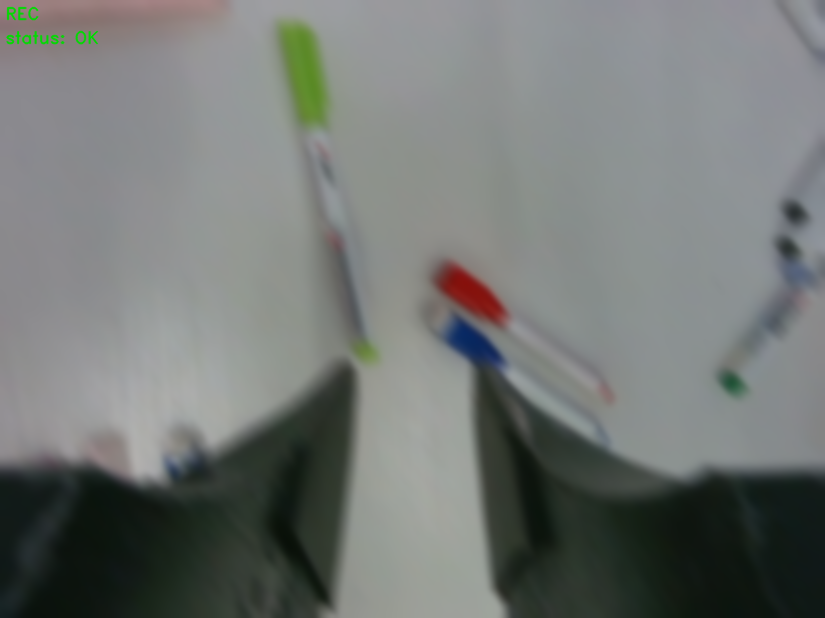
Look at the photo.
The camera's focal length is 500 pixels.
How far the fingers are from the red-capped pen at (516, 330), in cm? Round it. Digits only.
10
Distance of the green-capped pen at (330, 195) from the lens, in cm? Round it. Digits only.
21
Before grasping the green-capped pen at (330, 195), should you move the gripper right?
No.
